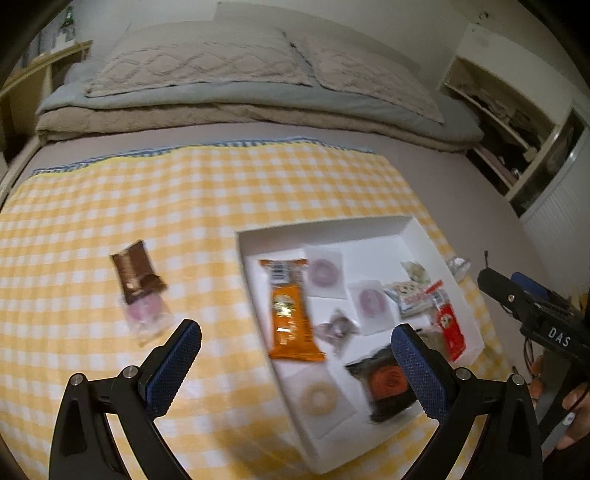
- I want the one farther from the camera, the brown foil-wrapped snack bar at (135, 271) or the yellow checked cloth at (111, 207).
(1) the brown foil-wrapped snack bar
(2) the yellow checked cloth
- 2
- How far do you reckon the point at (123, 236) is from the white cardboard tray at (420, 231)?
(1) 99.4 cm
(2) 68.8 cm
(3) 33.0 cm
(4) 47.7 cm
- 4
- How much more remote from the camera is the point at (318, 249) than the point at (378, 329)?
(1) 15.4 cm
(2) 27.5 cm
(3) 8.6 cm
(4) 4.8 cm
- 4
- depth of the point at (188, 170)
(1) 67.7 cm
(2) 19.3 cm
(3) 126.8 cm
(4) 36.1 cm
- 4
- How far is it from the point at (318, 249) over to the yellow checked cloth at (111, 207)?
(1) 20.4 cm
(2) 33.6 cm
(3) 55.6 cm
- 2
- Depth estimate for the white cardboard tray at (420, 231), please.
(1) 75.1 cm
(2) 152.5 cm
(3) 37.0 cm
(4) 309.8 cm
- 3
